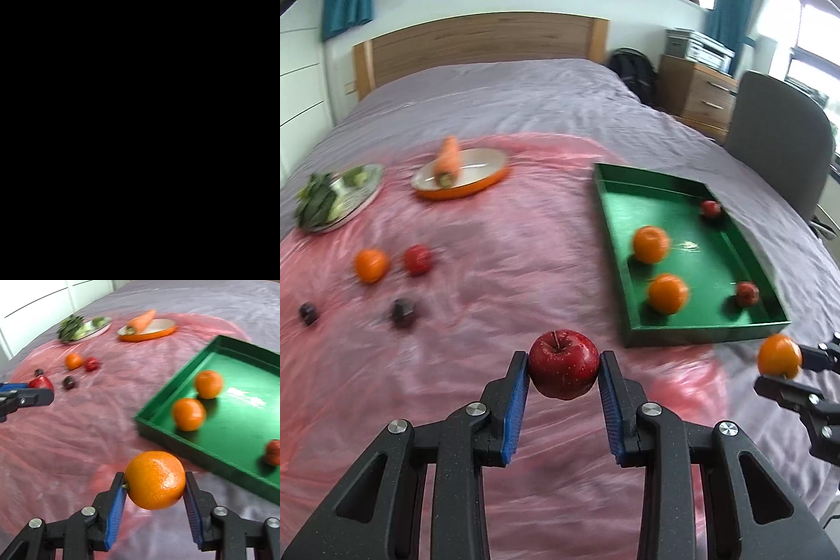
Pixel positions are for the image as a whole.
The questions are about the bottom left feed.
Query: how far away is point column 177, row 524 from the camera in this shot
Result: Point column 177, row 524 sits about 15.2 centimetres away.
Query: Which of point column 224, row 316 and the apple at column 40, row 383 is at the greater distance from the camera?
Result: I'd go with point column 224, row 316.
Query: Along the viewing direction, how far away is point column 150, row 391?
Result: It's 28.8 centimetres away.
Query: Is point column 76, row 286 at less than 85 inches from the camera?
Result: Yes.
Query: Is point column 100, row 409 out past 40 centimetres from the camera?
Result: No.
